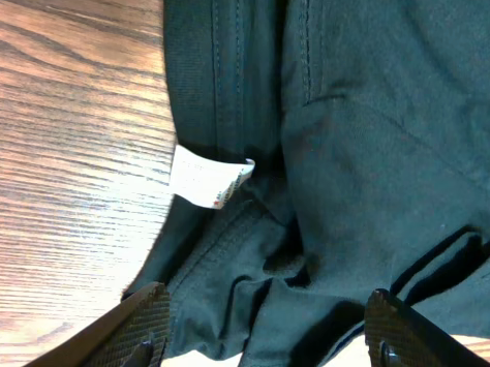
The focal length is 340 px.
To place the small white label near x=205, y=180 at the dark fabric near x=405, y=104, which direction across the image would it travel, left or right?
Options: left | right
right
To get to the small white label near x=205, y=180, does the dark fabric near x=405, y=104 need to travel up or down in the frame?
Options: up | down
down
